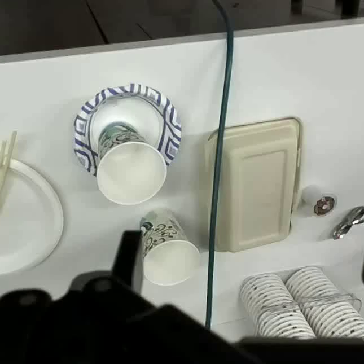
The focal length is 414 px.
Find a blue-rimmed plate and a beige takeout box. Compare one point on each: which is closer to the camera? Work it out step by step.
Blue-rimmed plate: at (82, 135), depth ≈ 56.4 cm
Beige takeout box: at (260, 192), depth ≈ 63.5 cm
Depths: 56.4 < 63.5
Answer: blue-rimmed plate
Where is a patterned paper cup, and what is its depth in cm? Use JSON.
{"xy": [170, 261], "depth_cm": 62.2}
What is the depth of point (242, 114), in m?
0.632
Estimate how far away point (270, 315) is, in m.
0.759
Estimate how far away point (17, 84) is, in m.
0.535
